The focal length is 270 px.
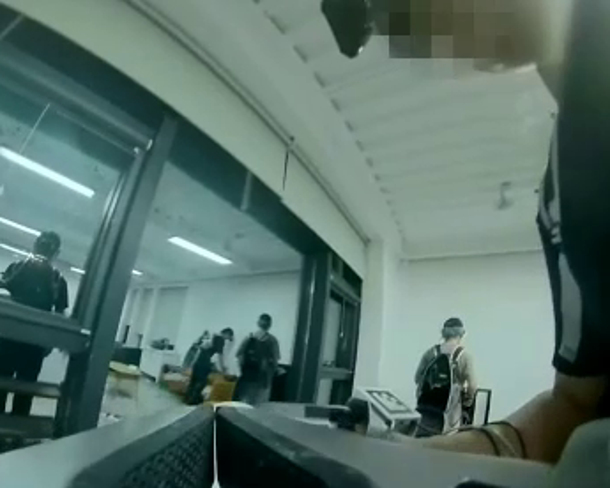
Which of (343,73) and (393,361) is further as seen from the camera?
(393,361)

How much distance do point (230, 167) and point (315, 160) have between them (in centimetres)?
85.2

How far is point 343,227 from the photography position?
2623 millimetres

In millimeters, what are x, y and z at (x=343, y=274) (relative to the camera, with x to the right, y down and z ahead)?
(383, 297, 2717)

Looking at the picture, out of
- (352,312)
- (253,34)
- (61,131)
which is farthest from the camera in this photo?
(352,312)

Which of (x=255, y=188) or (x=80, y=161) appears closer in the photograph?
(x=80, y=161)

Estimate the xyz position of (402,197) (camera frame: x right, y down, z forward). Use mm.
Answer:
(1021, -489, 2939)

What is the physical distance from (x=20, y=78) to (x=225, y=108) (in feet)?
3.209

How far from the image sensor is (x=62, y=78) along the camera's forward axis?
24.67 inches

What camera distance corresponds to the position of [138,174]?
87.8 cm

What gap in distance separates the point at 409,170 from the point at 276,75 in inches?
61.60

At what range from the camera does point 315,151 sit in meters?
1.997

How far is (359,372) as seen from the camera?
8.644 ft

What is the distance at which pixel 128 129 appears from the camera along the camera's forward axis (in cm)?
84.8

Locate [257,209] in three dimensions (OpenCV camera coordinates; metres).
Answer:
(-0.316, -0.240, 1.831)

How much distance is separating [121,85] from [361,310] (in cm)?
279.5

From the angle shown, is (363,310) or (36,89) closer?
(36,89)

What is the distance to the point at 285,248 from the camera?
226.2 cm

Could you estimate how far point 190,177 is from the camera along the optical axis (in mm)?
1456

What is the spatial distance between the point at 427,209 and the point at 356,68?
183.3 centimetres

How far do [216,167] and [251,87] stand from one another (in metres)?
0.538

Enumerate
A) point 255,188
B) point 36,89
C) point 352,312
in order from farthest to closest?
point 352,312 > point 255,188 > point 36,89

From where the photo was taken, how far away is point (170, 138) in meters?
1.017
